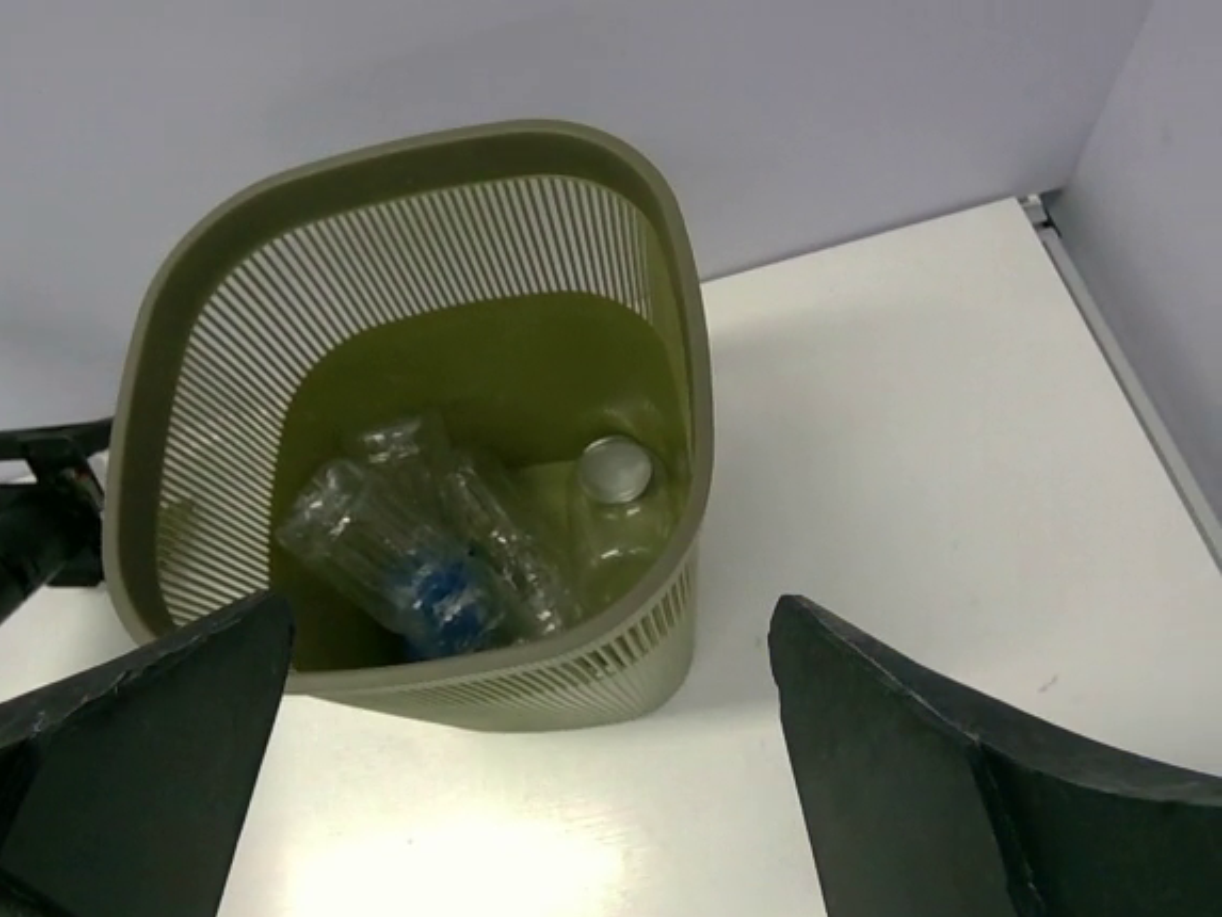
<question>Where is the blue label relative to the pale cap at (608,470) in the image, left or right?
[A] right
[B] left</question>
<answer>B</answer>
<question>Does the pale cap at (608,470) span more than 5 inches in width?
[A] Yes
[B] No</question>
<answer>B</answer>
